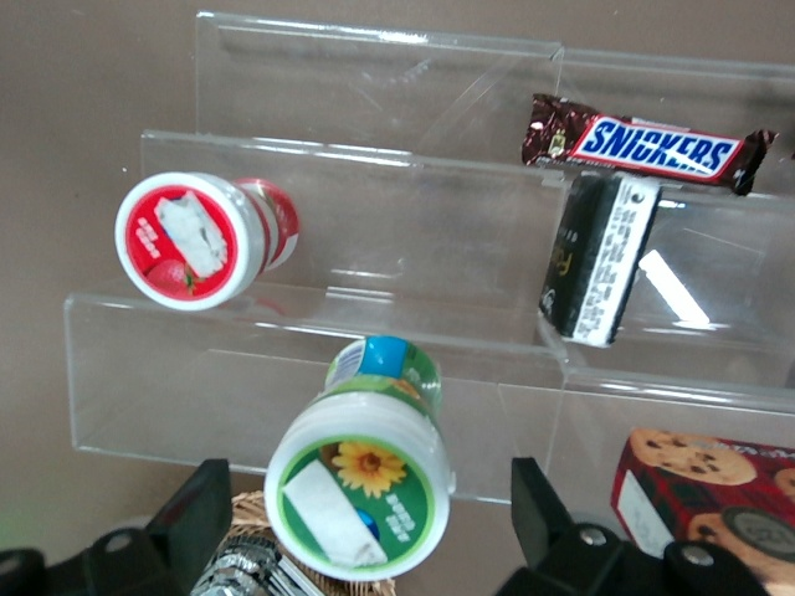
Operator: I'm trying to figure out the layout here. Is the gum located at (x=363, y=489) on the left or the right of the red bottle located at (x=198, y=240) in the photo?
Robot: right
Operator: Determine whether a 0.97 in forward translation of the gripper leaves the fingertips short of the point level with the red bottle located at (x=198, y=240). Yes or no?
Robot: yes
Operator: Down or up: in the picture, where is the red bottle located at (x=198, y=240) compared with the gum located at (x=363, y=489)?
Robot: up
